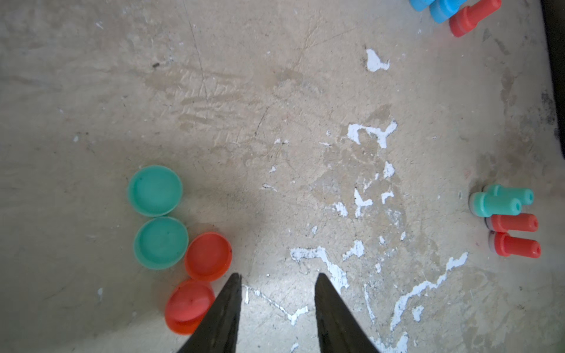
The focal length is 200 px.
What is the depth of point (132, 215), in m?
0.11
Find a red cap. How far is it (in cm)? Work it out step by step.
Position in the image: (209, 256)
Endpoints: (187, 250), (230, 263)
Size in pixels = sqrt((230 - 187)**2 + (263 - 250)**2) = 45 px
Physical size ~ 2.7 cm
Distance = focal length * physical size / size in pixels = 200 * 2.7 / 45 = 12.0 cm
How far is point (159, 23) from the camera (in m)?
0.12
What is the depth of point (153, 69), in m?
0.12
